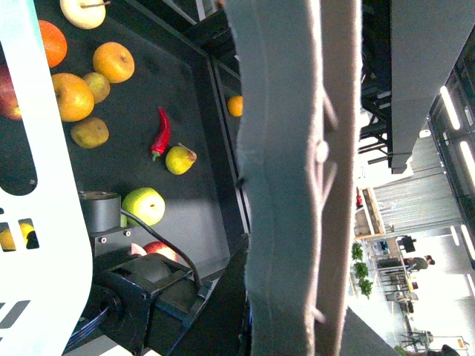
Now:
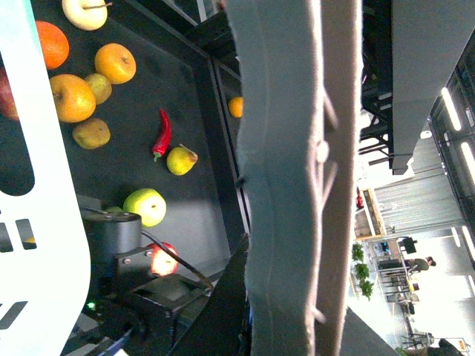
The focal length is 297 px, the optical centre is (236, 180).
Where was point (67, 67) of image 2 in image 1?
[65, 65]
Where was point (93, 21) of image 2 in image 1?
[91, 20]
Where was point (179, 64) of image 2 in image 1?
[178, 63]
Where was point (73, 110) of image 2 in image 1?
[72, 110]
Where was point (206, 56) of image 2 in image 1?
[205, 55]
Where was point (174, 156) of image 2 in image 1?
[173, 155]
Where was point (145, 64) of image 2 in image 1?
[143, 63]
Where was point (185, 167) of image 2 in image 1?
[184, 167]
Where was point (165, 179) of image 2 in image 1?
[164, 178]
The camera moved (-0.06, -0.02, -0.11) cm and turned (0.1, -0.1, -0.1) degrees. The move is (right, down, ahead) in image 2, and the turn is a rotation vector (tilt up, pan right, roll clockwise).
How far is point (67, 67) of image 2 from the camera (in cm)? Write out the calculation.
In image 1: (65, 65)
Lens distortion: small
Without the rotation = (65, 65) rotated by (-0.1, 0.1, 0.1) degrees = (66, 65)
Parallax in y = 65 − 67 = -2 px, too small to triangulate
Estimated depth ≈ 56.5 cm
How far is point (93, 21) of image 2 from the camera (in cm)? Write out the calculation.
In image 1: (91, 20)
Lens distortion: small
Without the rotation = (91, 20) rotated by (-0.1, 0.1, 0.1) degrees = (92, 21)
Parallax in x = 92 − 93 = -1 px, too small to triangulate
Estimated depth ≈ 59.6 cm
